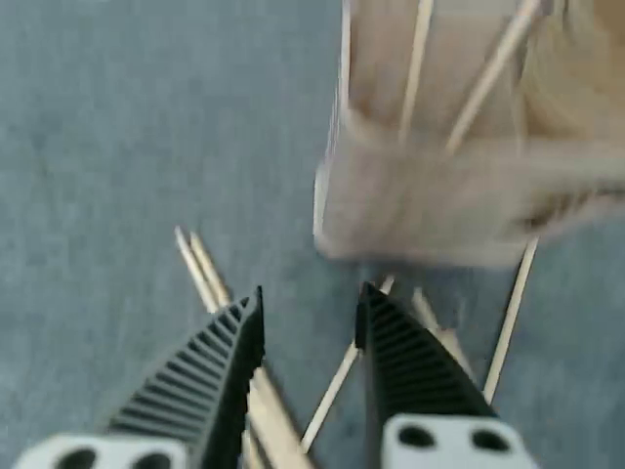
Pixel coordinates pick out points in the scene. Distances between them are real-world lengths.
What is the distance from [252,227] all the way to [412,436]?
19.5cm

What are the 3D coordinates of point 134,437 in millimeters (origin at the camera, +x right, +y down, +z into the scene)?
(-29, 35, 76)

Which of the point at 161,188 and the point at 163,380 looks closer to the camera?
the point at 163,380

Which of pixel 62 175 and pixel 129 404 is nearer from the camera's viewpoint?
pixel 129 404

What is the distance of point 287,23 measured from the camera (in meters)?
0.295

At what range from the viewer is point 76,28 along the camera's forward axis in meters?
0.274

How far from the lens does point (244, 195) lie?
0.263 metres

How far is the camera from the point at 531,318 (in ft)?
0.863

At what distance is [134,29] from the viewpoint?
0.281 meters

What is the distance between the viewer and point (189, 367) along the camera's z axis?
92 millimetres

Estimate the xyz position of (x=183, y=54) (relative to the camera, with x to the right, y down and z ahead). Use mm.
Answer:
(-77, -113, 282)

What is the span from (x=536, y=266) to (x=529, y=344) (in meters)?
0.047

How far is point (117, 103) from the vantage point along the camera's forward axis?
0.886 ft

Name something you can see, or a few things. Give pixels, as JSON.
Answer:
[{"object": "basket", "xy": [459, 205]}]

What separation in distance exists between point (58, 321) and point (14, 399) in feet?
0.151

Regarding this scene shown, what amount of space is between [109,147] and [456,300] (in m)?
0.224

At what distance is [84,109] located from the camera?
267mm
